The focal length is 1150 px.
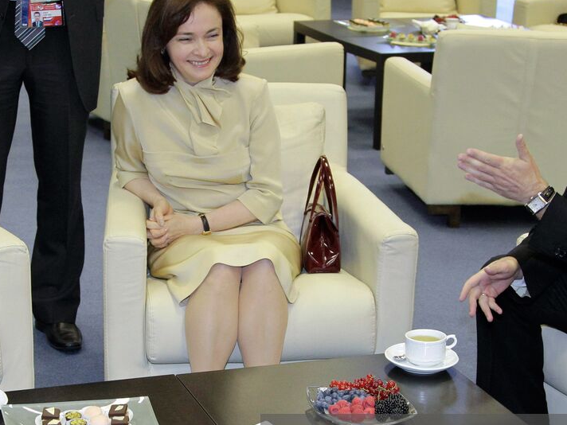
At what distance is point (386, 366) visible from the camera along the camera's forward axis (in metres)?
2.70

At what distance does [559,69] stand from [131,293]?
2638 mm

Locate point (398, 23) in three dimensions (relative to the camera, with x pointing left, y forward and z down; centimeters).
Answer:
(-72, 730, -119)

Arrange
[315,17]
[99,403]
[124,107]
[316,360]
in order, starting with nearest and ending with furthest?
[99,403], [316,360], [124,107], [315,17]

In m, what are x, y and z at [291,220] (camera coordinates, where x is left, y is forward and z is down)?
(-0.03, 3.65, 0.02)

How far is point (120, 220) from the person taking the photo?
10.6ft

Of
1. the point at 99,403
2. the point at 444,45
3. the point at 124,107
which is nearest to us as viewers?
the point at 99,403

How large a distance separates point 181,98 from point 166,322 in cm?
72

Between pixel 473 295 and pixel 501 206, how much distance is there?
266 centimetres

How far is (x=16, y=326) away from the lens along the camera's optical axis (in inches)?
118

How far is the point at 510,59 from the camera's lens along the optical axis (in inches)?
199

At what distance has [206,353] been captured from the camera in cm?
311

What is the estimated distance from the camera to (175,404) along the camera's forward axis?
2.44 m

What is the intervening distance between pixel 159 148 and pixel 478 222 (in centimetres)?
241

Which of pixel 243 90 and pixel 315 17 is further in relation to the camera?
pixel 315 17

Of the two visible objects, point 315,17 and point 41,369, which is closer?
point 41,369

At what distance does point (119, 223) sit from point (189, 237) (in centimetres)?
23

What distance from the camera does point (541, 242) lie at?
284cm

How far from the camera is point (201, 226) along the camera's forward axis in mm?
3394

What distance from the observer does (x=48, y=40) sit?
372cm

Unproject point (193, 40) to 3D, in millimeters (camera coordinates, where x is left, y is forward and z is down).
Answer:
(261, 3348, -499)

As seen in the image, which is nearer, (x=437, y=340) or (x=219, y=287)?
(x=437, y=340)

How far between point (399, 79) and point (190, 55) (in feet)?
8.00
